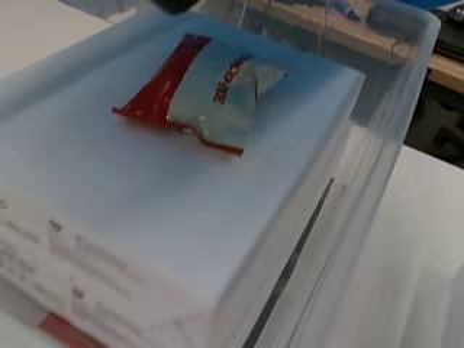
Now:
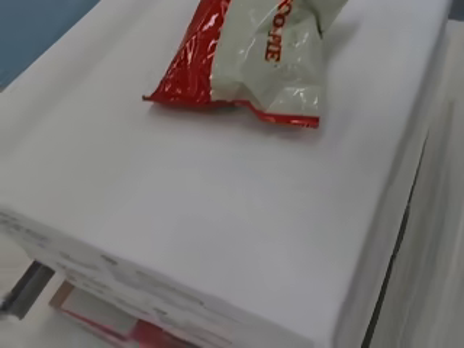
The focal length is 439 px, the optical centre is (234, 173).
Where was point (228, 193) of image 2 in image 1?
[167, 186]
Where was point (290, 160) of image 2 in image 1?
[218, 174]
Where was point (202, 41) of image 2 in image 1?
[168, 79]
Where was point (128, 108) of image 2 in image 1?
[99, 116]
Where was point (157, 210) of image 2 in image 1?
[109, 188]
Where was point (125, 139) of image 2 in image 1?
[92, 136]
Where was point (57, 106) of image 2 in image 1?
[40, 103]
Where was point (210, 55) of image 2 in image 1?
[173, 90]
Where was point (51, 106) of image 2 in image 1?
[35, 102]
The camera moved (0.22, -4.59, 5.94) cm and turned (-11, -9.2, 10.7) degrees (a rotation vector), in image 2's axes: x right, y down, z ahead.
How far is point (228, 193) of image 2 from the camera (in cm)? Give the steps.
Same point in image 1: (167, 186)
Lens distortion: small
Without the rotation = (167, 186) rotated by (11, 9.2, -10.7) degrees = (233, 107)
Shift in y = 107 − 193 = -86 px
Pixels from centre = 107 − 173 = -66 px
Depth = (focal length × move down − pixels from centre × move ahead) ÷ shift = (439 × (-4.59) − (-66) × 5.94) ÷ (-86) = (-2015.01 − (-392.04)) ÷ (-86) = -1622.97 ÷ (-86) = 18.9 cm
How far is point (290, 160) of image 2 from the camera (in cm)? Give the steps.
Same point in image 1: (218, 174)
Lens distortion: small
Without the rotation = (218, 174) rotated by (11, 9.2, -10.7) degrees = (281, 85)
Shift in y = 85 − 160 = -75 px
Pixels from centre = 85 − 173 = -88 px
Depth = (focal length × move down − pixels from centre × move ahead) ÷ shift = (439 × (-4.59) − (-88) × 5.94) ÷ (-75) = (-2015.01 − (-522.72)) ÷ (-75) = -1492.29 ÷ (-75) = 19.9 cm
